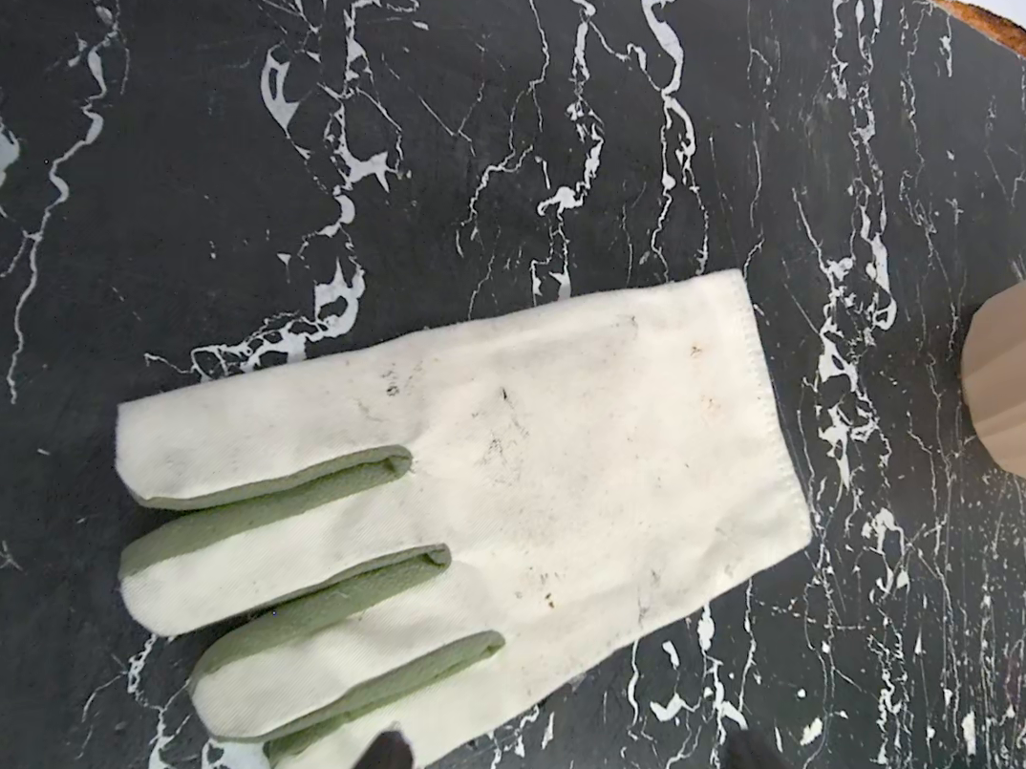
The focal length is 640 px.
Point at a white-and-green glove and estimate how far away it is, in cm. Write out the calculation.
Location: (521, 480)
Opposite edges: (141, 625), (790, 459)
Size in pixels = sqrt((790 - 141)^2 + (625 - 459)^2) = 670 px
True size ≈ 25.7 cm
Distance from the camera = focal length * true size / size in pixels = 640 * 25.7 / 670 = 24.5 cm
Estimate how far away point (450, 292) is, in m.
0.251
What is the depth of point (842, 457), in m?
0.329
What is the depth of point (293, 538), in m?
0.207
